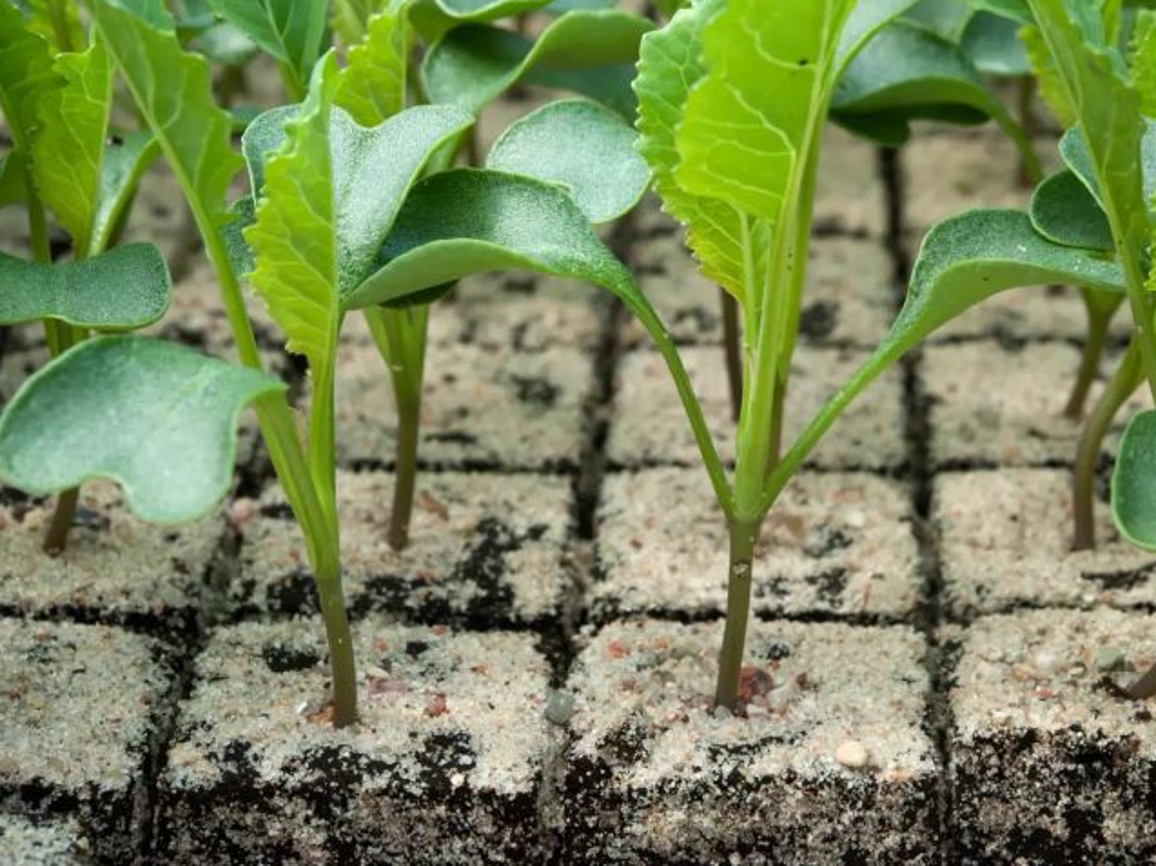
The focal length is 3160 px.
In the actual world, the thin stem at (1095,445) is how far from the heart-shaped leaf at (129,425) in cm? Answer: The thin stem at (1095,445) and the heart-shaped leaf at (129,425) sit about 13.2cm from each other.
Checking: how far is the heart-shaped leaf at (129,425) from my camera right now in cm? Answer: The image puts the heart-shaped leaf at (129,425) at a depth of 31.2cm.
